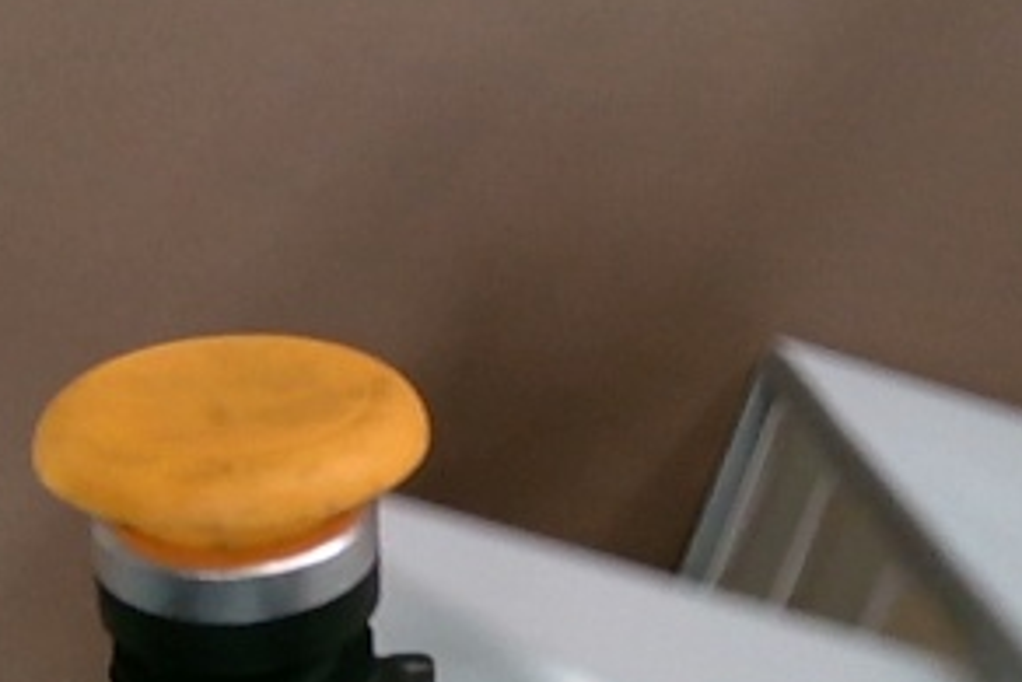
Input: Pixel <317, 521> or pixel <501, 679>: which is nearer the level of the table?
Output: Pixel <501, 679>
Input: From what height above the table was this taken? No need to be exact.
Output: 454 mm
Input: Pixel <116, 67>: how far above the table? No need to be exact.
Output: 0 mm
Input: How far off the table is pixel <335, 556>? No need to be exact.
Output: 331 mm
